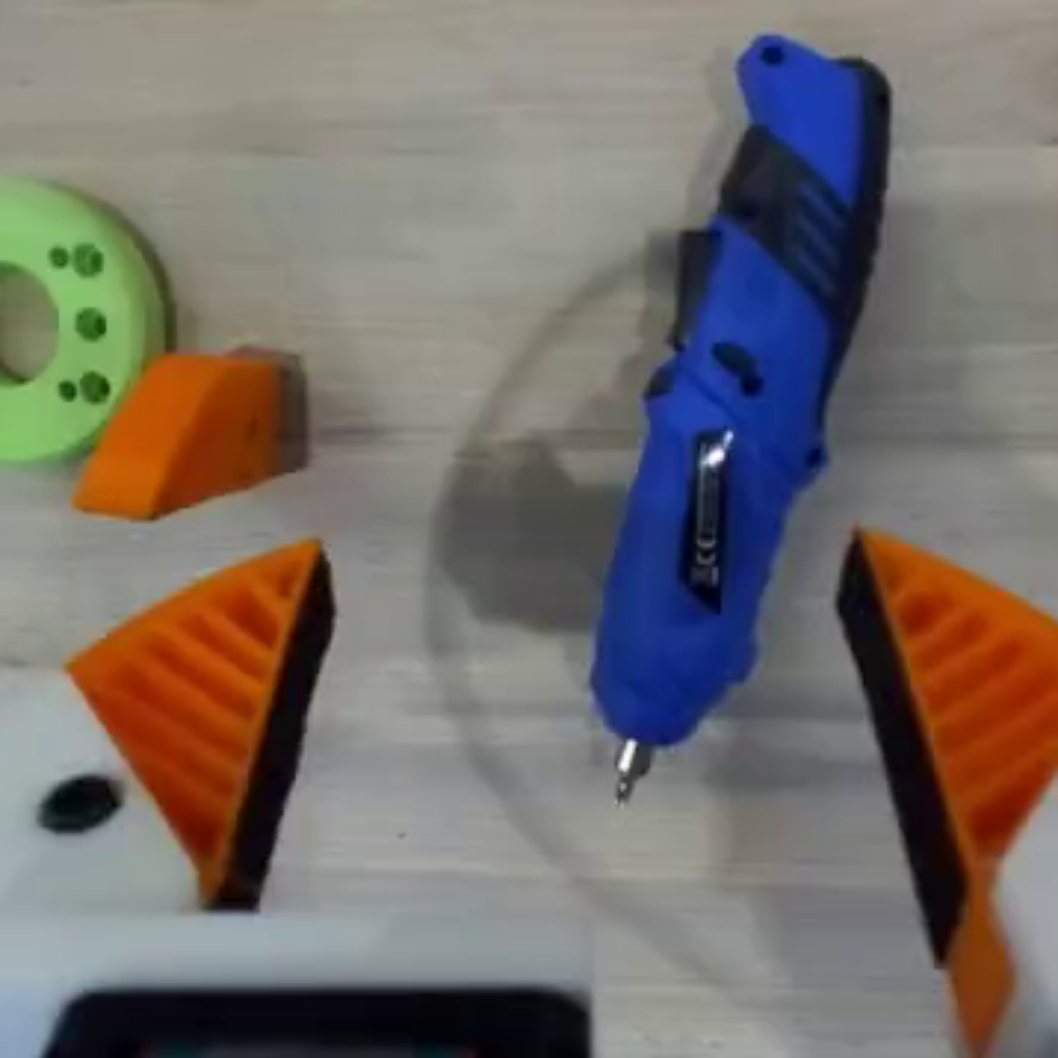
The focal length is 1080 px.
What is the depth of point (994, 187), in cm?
32.6
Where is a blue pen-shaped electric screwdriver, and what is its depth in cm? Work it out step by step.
Pixel: (775, 264)
Opposite edges: (645, 405), (823, 447)
Apparent span = √((823 − 645)² + (447 − 405)²) = 183 px
Real span ≈ 5.2 cm
Depth = focal length × real span / apparent span = 1080 × 5.2 / 183 = 30.7 cm
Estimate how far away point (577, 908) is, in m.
0.370
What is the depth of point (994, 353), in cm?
33.3
